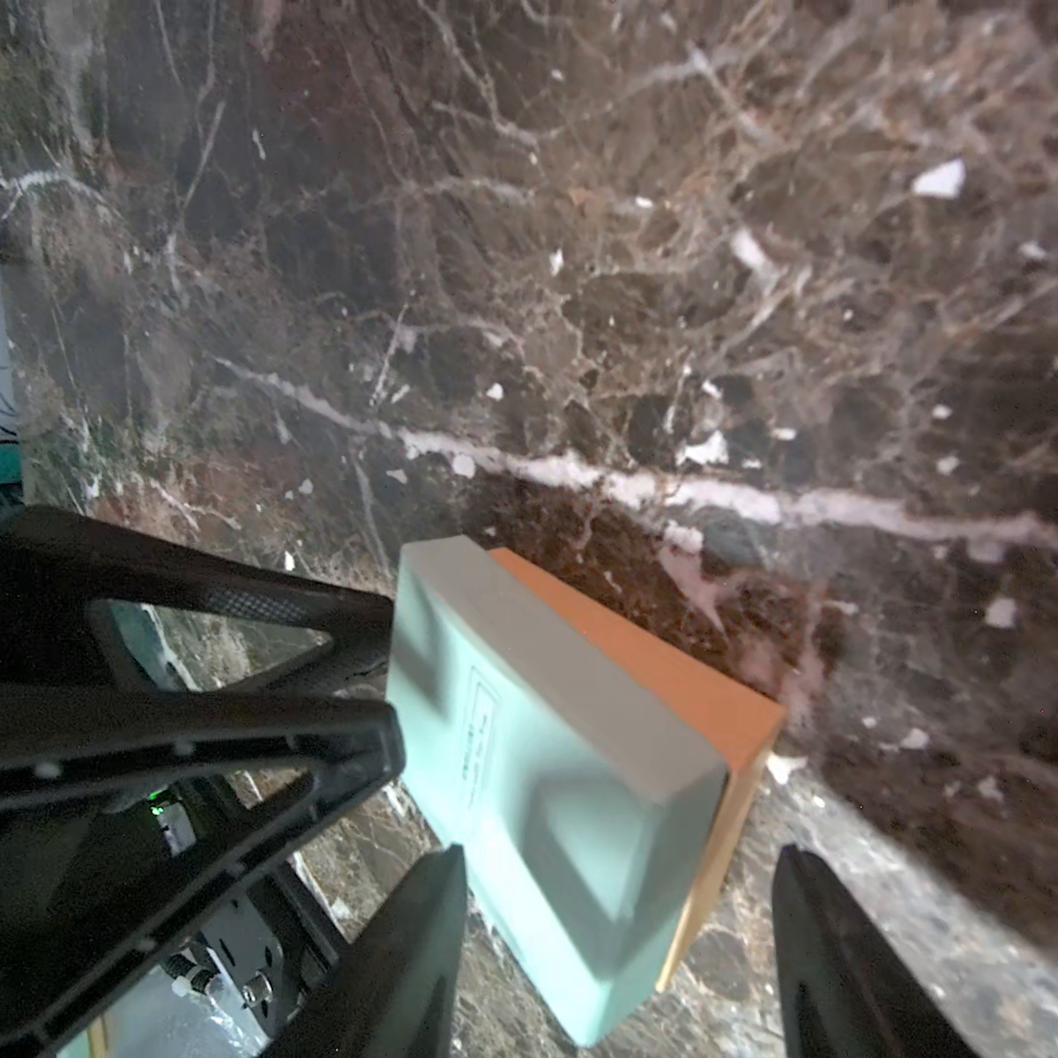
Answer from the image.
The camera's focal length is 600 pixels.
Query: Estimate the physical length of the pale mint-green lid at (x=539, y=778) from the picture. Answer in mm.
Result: roughly 86 mm
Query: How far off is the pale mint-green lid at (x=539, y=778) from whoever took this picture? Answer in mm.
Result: roughly 98 mm
